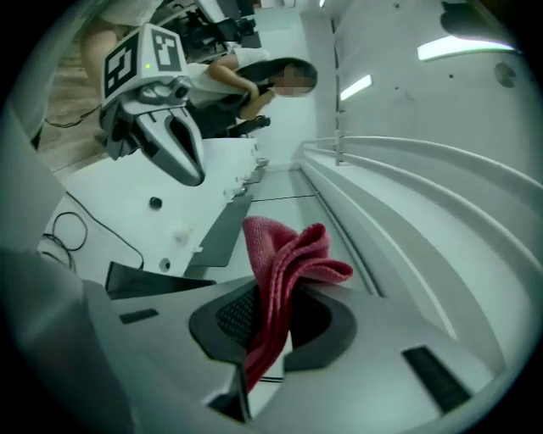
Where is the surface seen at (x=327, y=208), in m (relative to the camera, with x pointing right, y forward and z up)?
(0.563, 1.292, 0.051)

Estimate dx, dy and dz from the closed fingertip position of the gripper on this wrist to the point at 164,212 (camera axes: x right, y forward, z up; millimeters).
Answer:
(-487, 368, 59)

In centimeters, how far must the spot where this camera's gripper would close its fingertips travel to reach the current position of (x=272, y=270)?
1.9

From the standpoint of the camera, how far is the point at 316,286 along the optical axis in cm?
8.9

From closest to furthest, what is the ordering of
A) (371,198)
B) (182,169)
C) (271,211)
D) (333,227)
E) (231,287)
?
(231,287)
(182,169)
(371,198)
(333,227)
(271,211)

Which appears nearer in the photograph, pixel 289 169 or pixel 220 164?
pixel 220 164

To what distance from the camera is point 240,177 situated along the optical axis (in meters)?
1.579

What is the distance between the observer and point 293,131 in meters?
3.121

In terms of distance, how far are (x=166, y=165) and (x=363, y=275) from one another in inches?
35.46

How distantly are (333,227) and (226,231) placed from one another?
86.6 centimetres

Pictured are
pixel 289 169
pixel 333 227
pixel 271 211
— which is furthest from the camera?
pixel 289 169

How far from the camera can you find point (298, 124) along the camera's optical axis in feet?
9.862

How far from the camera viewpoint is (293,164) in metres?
3.392

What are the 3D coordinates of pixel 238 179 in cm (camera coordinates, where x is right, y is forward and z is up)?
(-42.8, 151.6, 42.5)

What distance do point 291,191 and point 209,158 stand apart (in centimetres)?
133.0

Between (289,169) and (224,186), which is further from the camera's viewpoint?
(289,169)

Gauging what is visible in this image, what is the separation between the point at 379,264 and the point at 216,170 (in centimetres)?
130.5

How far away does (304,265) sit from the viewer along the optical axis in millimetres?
94

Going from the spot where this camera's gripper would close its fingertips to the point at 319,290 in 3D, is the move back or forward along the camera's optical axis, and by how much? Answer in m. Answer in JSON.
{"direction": "back", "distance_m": 0.025}

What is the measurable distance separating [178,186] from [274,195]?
145.0 centimetres

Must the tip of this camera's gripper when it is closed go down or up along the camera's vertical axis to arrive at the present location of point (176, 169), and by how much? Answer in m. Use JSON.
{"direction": "up", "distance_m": 0.103}

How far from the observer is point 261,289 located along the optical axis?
3.48 inches

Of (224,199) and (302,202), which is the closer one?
(224,199)

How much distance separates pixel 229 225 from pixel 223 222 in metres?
0.086

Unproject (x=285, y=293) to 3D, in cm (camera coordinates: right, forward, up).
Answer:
(0.9, 8.6, -6.0)

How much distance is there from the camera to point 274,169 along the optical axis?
3466mm

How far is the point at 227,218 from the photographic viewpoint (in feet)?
3.029
